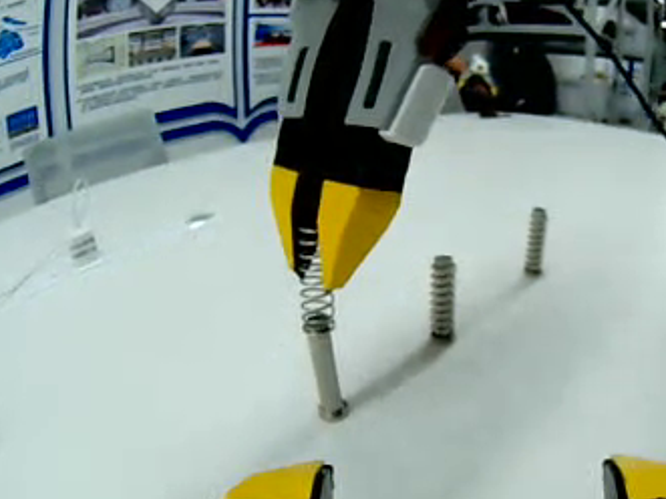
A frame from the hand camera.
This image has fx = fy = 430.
> Find a pin and give the pixel.
column 326, row 373
> Let me know the depth of the spot at pixel column 218, row 69. Report lengths in inches. A rough figure will do. Leave out the unit.
86
> Okay, how far behind the spot at pixel column 524, row 306 does the spot at pixel column 495, row 151 sit? Report lengths in inches. A rough figure will do. Leave out the unit.
22
